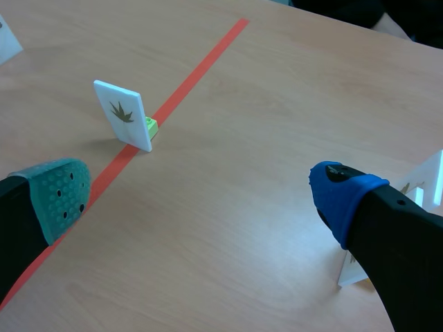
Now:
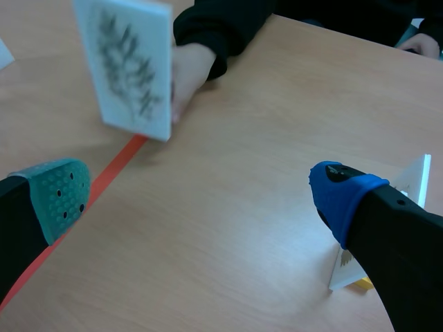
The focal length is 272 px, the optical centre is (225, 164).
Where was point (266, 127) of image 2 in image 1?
[274, 120]
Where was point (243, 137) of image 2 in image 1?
[252, 130]
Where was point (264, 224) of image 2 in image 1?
[272, 218]
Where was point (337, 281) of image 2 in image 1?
[346, 277]
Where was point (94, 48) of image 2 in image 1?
moved
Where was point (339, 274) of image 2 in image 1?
[348, 270]
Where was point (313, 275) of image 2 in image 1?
[321, 271]
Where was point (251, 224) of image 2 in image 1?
[259, 218]
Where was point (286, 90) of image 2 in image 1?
[295, 83]
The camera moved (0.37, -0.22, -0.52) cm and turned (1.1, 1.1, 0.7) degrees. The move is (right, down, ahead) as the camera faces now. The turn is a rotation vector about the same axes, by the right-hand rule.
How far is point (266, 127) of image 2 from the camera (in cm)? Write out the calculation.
In image 1: (274, 120)
Lens distortion: small
Without the rotation = (274, 120) rotated by (-1.1, -1.1, -0.7) degrees = (268, 125)
Shift in x = 268 − 266 = 2 px, too small to triangulate
Estimated depth ≈ 40.8 cm
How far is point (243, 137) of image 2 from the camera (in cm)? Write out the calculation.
In image 1: (252, 130)
Lens distortion: small
Without the rotation = (252, 130) rotated by (-1.1, -1.1, -0.7) degrees = (246, 135)
Shift in x = 246 − 243 = 3 px, too small to triangulate
Estimated depth ≈ 39.6 cm
